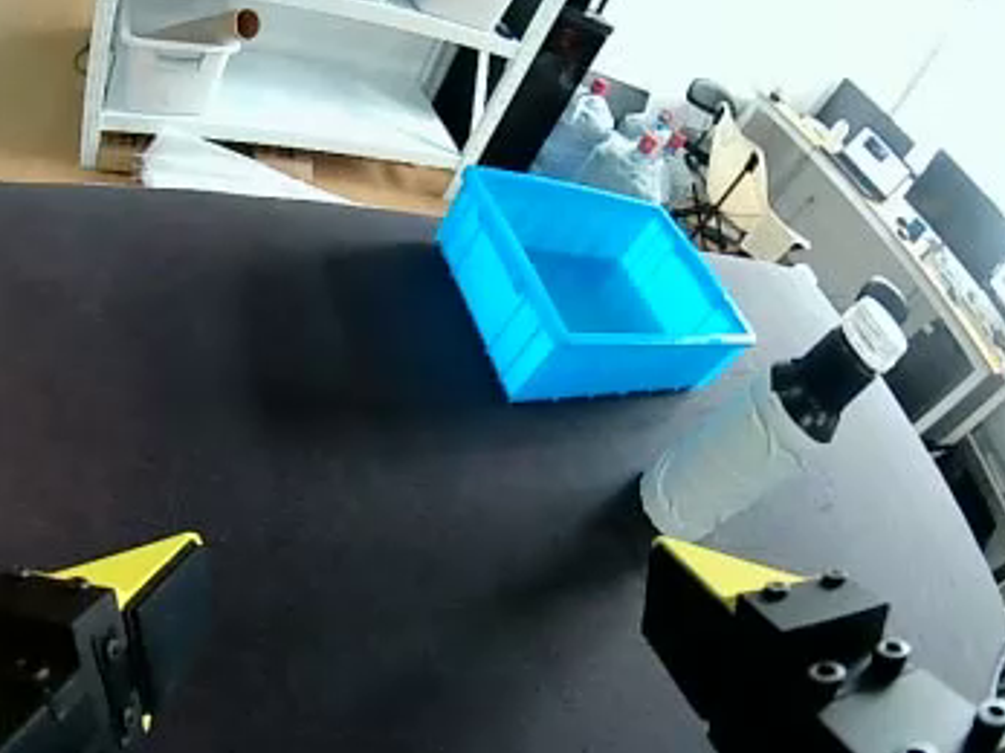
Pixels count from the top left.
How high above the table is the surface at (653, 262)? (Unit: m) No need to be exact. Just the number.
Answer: 0.04
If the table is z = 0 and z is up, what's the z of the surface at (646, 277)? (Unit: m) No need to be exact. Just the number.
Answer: 0.02
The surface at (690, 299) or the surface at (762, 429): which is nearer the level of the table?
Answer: surface at (690, 299)
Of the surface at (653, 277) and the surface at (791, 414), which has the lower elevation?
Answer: surface at (653, 277)
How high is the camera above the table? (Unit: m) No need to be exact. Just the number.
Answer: 0.28
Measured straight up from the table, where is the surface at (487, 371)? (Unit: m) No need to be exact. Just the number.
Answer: 0.00
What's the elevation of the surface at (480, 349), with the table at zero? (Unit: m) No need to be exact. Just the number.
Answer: 0.00
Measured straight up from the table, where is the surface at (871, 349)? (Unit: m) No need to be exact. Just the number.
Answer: 0.19
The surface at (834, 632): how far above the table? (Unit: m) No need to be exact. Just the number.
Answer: 0.23
